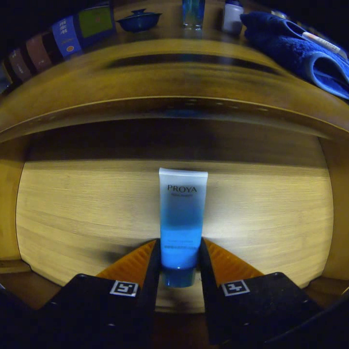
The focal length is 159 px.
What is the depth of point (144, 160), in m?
0.165
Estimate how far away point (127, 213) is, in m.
0.155
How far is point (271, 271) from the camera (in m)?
0.138
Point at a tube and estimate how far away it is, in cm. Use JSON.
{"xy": [181, 218], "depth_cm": 12.7}
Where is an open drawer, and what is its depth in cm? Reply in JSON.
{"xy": [85, 208], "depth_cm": 15.6}
